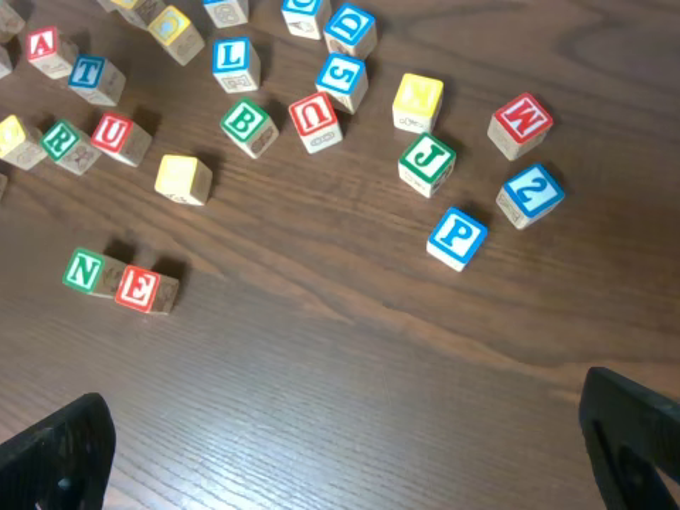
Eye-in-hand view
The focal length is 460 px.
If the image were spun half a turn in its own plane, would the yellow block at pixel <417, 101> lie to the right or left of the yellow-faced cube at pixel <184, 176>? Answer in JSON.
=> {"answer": "left"}
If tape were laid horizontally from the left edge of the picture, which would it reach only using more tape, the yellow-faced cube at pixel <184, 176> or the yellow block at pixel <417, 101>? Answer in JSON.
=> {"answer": "the yellow block"}
